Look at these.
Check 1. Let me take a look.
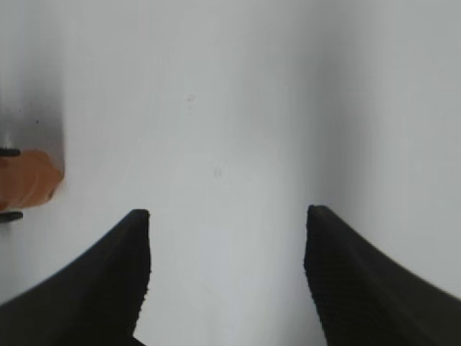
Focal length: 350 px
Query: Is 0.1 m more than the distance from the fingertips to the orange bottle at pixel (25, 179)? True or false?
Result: false
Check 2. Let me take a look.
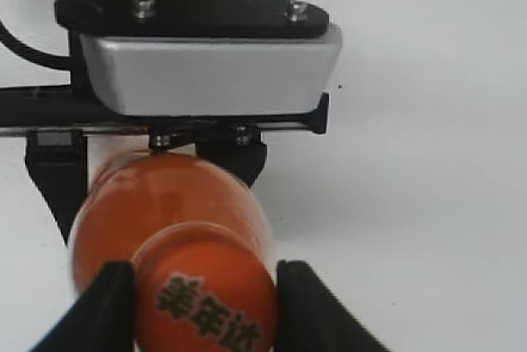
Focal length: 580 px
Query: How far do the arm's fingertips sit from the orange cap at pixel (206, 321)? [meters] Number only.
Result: 0.014
